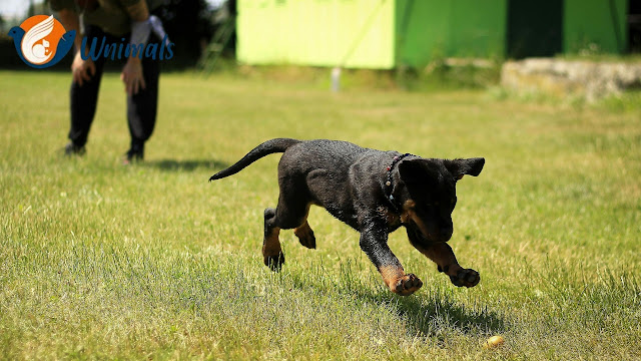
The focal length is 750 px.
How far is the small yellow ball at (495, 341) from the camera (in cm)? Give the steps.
Edges: (483, 345), (503, 338)
Actual span: about 10.1 cm
Apparent span = sqrt((503 - 483)^2 + (345 - 338)^2) = 21 px
Distance from the camera = focal length * actual span / apparent span = 750 * 10.1 / 21 = 360.7 cm
